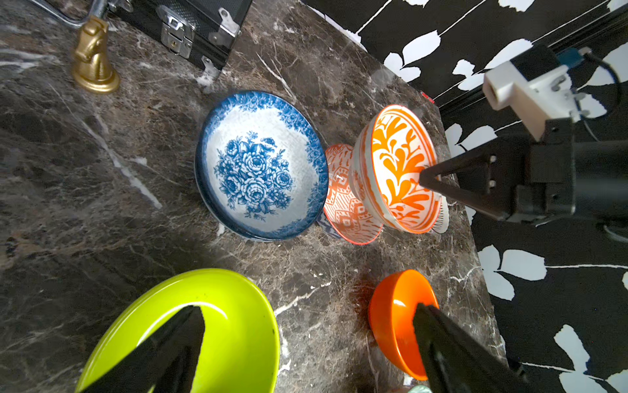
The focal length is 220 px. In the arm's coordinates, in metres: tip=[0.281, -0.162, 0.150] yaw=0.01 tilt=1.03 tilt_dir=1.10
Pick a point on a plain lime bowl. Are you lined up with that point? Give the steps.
Plain lime bowl: at (238, 358)
Spot straight below the gripper: (223, 303)
Offset right in the image ≈ 0.020 m
Offset up in the image ≈ -0.038 m
Image right, in the arm's axes = (cos(yaw), sin(yaw)) = (cos(0.01), sin(0.01)) = (1.000, 0.010)
Image up, in the arm's axes = (-sin(yaw), cos(yaw)) = (-0.010, 1.000)
Move = offset right × image right + offset up × image up = 0.020 × (1.000, 0.010) + (-0.038) × (-0.010, 1.000) = (0.020, -0.038) m
Target = tip + move = (0.281, -0.162) + (0.020, -0.038) = (0.301, -0.200) m
Distance to move = √(0.020² + (-0.038)²) = 0.043 m
Lined up (within 0.02 m)? 0.043 ≥ 0.02, so no
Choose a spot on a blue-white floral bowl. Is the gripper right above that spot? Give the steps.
Blue-white floral bowl: at (260, 162)
Spot straight below the gripper: (223, 303)
Offset right in the image ≈ 0.016 m
Offset up in the image ≈ 0.123 m
Image right, in the arm's axes = (cos(yaw), sin(yaw)) = (cos(0.01), sin(0.01)) = (1.000, 0.010)
Image up, in the arm's axes = (-sin(yaw), cos(yaw)) = (-0.010, 1.000)
Move = offset right × image right + offset up × image up = 0.016 × (1.000, 0.010) + 0.123 × (-0.010, 1.000) = (0.015, 0.123) m
Target = tip + move = (0.281, -0.162) + (0.015, 0.123) = (0.296, -0.039) m
Distance to move = √(0.015² + 0.123²) = 0.124 m
Lined up (within 0.02 m)? 0.124 ≥ 0.02, so no
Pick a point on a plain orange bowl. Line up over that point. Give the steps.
Plain orange bowl: at (406, 293)
Spot straight below the gripper: (223, 303)
Offset right in the image ≈ 0.251 m
Offset up in the image ≈ 0.003 m
Image right, in the arm's axes = (cos(yaw), sin(yaw)) = (cos(0.01), sin(0.01)) = (1.000, 0.010)
Image up, in the arm's axes = (-sin(yaw), cos(yaw)) = (-0.010, 1.000)
Move = offset right × image right + offset up × image up = 0.251 × (1.000, 0.010) + 0.003 × (-0.010, 1.000) = (0.251, 0.006) m
Target = tip + move = (0.281, -0.162) + (0.251, 0.006) = (0.532, -0.156) m
Distance to move = √(0.251² + 0.006²) = 0.251 m
Lined up before moving (within 0.02 m)? 0.251 ≥ 0.02, so no
